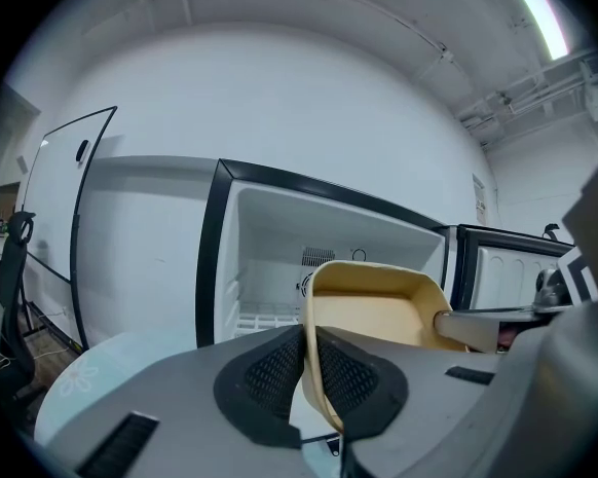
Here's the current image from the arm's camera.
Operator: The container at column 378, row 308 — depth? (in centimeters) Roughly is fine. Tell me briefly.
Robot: Roughly 14 cm.
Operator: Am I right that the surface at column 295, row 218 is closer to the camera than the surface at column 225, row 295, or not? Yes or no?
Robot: No
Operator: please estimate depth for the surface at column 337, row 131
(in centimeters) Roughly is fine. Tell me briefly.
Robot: The depth is 73 cm.
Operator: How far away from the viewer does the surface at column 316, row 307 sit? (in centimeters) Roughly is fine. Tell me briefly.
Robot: About 14 cm.
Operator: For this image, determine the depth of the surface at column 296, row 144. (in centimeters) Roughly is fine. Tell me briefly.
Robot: About 68 cm from the camera.
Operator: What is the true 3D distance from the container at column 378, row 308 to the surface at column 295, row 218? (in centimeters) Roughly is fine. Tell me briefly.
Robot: I get 17 cm.
